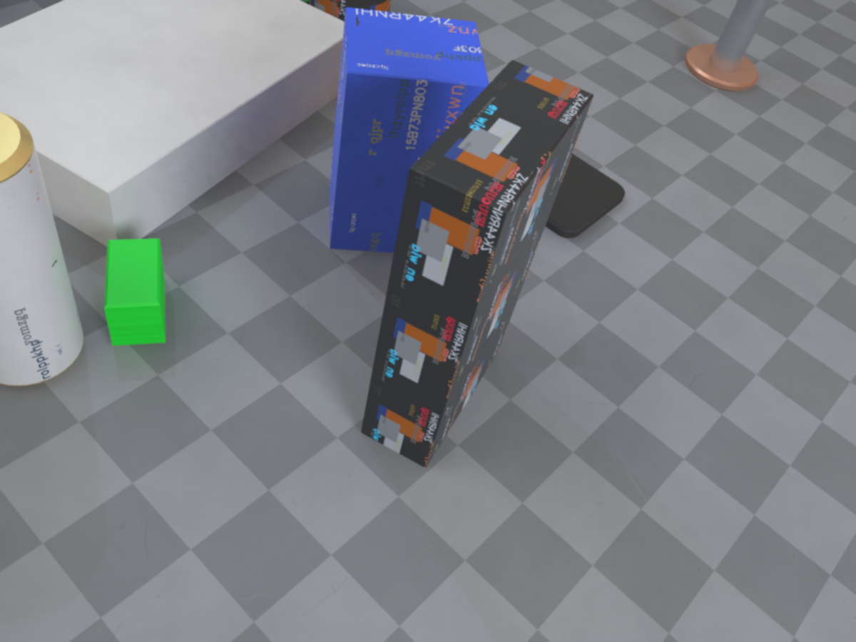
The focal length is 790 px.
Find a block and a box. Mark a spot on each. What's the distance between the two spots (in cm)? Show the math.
Block: pixel (135, 292), depth ≈ 40.6 cm
Box: pixel (393, 114), depth ≈ 42.2 cm
Gap in the image plane ≈ 16.2 cm
Depth gap = 42.2 - 40.6 = 1.6 cm
Straight-line distance = sqrt(gap in the image plane^2 + depth gap^2) = sqrt(16.2^2 + 1.6^2) = 16.3 cm
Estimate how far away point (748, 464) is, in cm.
44.1
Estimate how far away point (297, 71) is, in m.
0.535
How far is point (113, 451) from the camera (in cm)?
38.3
